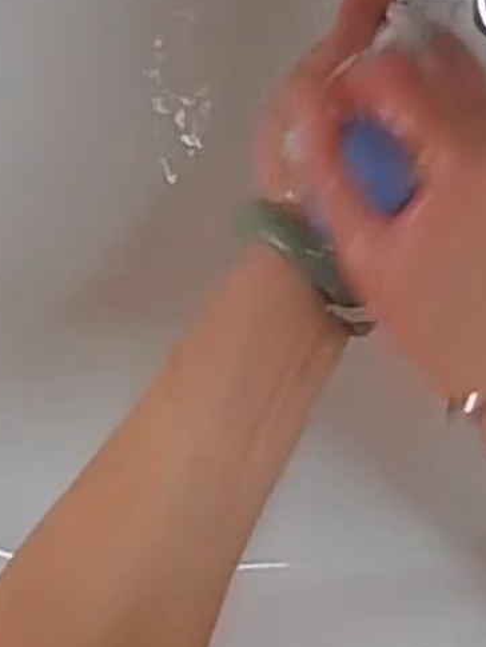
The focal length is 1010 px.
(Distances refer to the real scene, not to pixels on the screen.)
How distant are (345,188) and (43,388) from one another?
0.227 meters

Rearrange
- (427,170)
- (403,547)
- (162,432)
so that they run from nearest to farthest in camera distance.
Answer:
1. (427,170)
2. (162,432)
3. (403,547)

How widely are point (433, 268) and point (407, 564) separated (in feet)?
0.750

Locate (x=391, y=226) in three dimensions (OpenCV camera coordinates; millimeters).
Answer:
(46, -30, 311)

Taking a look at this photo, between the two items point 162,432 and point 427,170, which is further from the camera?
point 162,432

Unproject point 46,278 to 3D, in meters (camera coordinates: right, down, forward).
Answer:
(-0.094, -0.022, 0.487)

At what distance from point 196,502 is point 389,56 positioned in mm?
155

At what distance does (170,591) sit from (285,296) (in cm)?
10.2

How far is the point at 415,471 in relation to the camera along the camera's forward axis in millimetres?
487

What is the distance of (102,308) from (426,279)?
0.746 ft

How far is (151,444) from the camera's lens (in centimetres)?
33.2

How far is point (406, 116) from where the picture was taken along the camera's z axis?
30.4 centimetres

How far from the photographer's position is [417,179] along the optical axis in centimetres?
30.4

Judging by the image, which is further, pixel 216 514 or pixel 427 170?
pixel 216 514

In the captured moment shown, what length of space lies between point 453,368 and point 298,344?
5.6cm

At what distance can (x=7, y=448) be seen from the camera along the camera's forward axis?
0.479 metres

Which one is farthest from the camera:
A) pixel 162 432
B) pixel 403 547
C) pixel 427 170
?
pixel 403 547

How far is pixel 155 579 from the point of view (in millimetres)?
325

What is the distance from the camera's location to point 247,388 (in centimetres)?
34.6

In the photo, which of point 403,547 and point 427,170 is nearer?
point 427,170

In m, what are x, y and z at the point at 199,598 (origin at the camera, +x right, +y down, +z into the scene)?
(-0.014, 0.086, 0.336)

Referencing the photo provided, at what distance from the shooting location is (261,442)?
35.0 centimetres

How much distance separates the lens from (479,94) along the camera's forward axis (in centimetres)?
30.4
